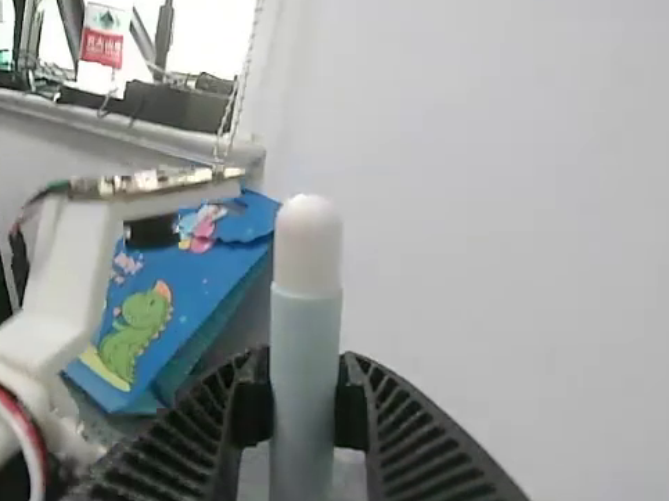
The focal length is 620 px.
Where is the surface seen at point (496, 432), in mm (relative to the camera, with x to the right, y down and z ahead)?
(134, 150, 515)

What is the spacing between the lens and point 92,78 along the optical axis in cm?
100.6

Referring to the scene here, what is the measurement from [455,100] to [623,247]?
0.192 meters

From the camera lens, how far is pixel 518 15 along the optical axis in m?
0.517

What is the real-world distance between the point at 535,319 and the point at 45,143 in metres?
0.892

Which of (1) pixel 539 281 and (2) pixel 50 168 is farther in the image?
(2) pixel 50 168

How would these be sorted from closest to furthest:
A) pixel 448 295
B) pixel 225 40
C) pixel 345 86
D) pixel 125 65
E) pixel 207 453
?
pixel 207 453 < pixel 448 295 < pixel 345 86 < pixel 225 40 < pixel 125 65

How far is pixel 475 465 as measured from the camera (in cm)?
8.9

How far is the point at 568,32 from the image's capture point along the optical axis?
0.490m

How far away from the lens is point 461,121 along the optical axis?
0.545 metres

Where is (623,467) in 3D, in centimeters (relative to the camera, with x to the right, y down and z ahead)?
(21.0, 15.7, 45.3)

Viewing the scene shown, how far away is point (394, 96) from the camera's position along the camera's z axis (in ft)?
1.928

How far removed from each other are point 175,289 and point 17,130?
0.681 metres

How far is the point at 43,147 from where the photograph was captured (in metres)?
1.066

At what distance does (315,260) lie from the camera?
112 mm

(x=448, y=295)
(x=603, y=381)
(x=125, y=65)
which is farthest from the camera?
(x=125, y=65)

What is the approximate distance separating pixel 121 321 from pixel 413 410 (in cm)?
58.3

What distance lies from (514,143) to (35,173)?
874mm

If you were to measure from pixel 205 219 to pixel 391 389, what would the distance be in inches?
23.83

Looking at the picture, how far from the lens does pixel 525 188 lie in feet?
1.645

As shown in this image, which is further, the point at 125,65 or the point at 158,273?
the point at 125,65

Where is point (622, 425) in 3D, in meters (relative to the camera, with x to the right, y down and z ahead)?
(0.209, 0.127, 0.453)

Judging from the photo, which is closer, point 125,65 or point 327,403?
point 327,403
